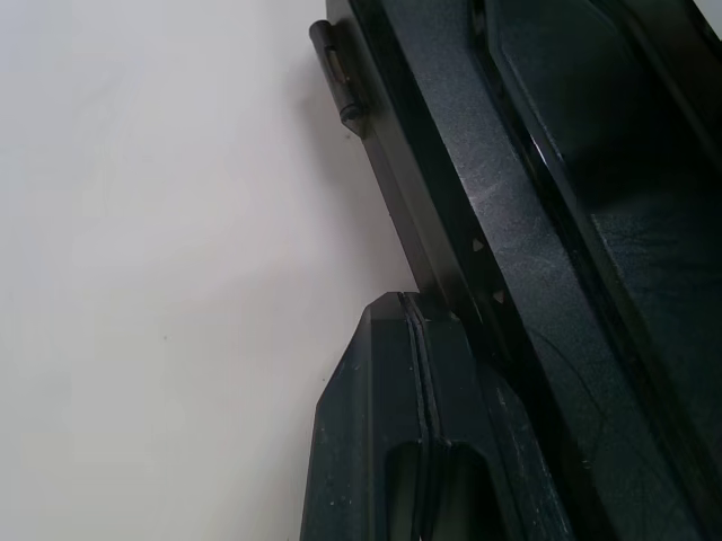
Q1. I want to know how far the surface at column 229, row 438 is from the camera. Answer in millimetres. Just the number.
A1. 93

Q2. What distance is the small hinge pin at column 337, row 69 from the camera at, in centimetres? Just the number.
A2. 10.2

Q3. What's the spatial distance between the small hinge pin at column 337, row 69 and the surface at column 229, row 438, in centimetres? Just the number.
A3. 8.6

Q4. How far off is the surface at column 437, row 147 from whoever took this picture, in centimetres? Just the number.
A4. 8.1

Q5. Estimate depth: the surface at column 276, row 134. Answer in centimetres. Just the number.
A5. 11.7

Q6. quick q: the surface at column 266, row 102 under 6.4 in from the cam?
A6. Yes

